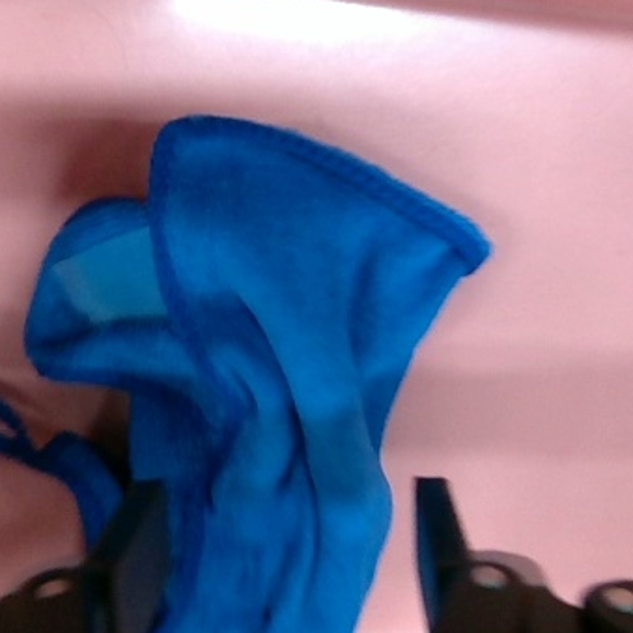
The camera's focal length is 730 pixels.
How much do the fingers need to go left or right to get in line with the pink bin located at <632, 267>, in centimeters? A rough figure will do. Use signs: + is right. Answer: 10
What is the depth gap between the gripper fingertips and the cloth located at <267, 340>, along the approach direction only, in centimeters? A rough figure will do. Answer: 3
Does the TCP fall short of the pink bin located at <632, 267> after 2.8 cm along its heading? True or false? Answer: True
